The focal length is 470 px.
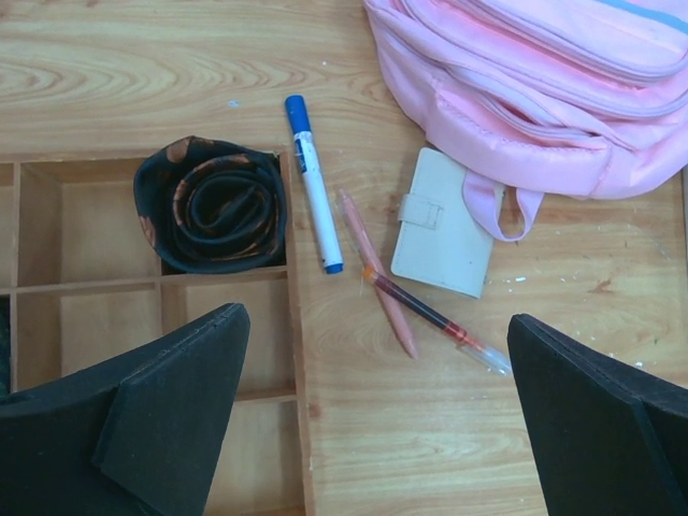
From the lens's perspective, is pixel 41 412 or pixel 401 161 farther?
pixel 401 161

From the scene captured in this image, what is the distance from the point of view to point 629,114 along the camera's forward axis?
33.2cm

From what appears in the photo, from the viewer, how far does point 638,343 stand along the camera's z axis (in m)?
0.375

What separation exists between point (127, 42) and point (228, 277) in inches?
8.28

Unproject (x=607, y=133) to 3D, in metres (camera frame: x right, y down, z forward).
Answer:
(0.193, -0.091, 0.326)

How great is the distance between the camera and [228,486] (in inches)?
12.95

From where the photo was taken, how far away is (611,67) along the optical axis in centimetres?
32.3

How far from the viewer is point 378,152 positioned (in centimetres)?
38.2

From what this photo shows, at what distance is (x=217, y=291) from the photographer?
0.351 m

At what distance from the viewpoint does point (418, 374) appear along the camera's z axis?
356 mm

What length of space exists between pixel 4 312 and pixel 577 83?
1.370ft

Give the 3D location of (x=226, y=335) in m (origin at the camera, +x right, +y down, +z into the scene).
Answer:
(-0.033, 0.022, 0.135)

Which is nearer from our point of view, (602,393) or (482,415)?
(602,393)

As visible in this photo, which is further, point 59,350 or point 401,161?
point 401,161

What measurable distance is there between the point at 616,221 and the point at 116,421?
16.56 inches

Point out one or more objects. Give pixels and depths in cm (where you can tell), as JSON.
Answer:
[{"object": "wooden tray", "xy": [294, 355]}, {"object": "marker", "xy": [314, 183], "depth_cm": 35.8}, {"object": "small notebook", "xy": [441, 239], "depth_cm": 35.3}]

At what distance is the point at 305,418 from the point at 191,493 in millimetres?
198

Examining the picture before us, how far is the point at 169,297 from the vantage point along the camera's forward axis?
31.1 cm
